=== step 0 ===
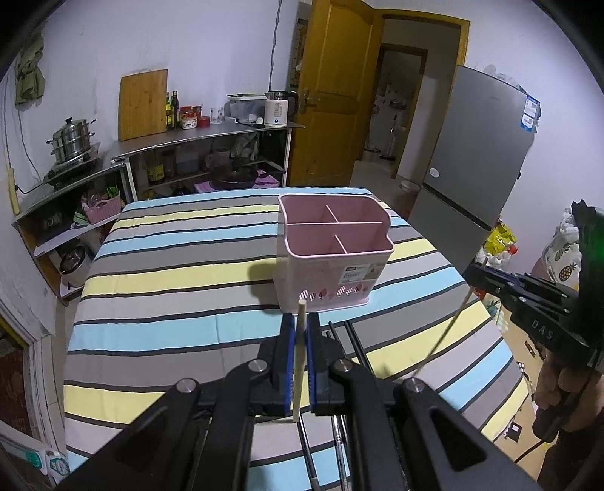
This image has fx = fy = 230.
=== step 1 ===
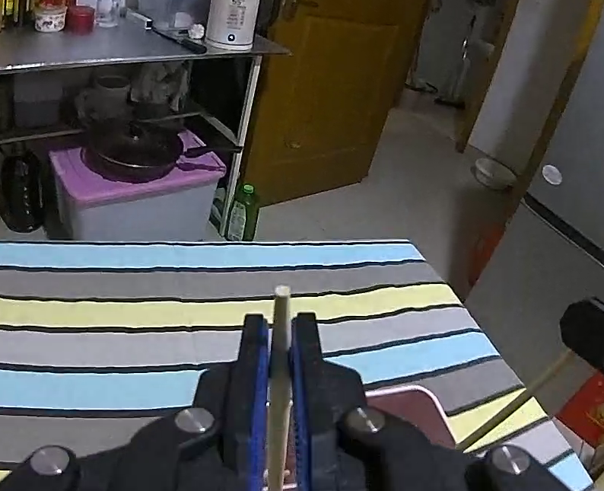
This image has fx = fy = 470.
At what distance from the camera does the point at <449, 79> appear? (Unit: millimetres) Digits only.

3737

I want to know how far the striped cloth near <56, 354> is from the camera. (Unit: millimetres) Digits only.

390

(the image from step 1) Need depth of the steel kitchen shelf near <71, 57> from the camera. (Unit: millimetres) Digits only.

977

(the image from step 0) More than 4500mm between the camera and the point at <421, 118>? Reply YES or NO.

NO

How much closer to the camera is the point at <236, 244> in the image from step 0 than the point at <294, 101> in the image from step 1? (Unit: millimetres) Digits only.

1273

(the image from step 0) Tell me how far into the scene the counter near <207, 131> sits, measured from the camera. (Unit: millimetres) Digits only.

1078

